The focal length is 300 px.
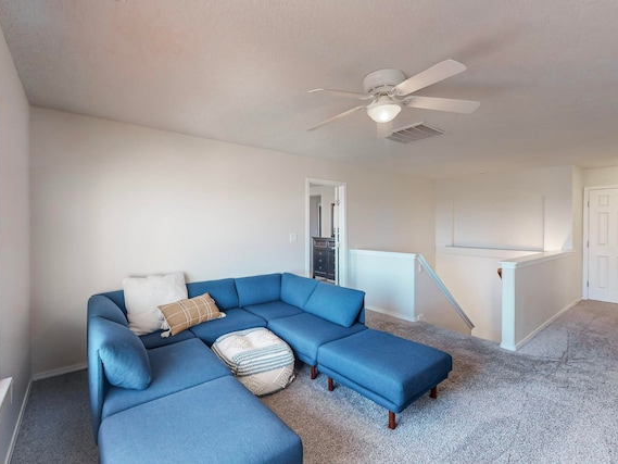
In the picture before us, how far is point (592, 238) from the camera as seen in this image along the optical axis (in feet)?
17.7

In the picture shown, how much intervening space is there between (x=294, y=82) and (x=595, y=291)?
6.51m

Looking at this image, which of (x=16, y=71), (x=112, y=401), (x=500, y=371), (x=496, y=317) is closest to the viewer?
(x=112, y=401)

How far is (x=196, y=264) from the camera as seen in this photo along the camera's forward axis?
351cm

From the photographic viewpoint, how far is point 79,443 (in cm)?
188

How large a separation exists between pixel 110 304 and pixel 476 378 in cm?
322

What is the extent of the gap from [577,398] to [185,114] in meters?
4.13

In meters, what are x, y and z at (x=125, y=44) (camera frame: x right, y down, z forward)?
(-1.08, -1.10, 1.74)

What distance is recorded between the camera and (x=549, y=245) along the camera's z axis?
208 inches

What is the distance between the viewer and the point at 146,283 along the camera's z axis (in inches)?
115

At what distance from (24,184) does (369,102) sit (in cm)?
283

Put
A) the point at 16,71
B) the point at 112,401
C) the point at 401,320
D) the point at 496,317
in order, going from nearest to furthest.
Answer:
the point at 112,401 → the point at 16,71 → the point at 401,320 → the point at 496,317

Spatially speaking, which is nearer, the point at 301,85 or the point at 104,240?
the point at 301,85

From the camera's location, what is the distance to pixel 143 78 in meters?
2.14

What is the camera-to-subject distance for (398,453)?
1803 mm

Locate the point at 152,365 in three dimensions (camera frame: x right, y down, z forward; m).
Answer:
(-1.08, 0.92, 2.04)

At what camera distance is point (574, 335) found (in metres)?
3.74

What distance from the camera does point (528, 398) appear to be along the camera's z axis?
237 cm

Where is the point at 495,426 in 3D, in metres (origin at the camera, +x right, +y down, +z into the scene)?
(1.27, 1.32, 2.04)

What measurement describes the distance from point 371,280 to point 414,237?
2088mm

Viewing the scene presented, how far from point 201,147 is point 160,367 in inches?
97.7

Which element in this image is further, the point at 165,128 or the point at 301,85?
the point at 165,128

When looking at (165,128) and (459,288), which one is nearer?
(165,128)
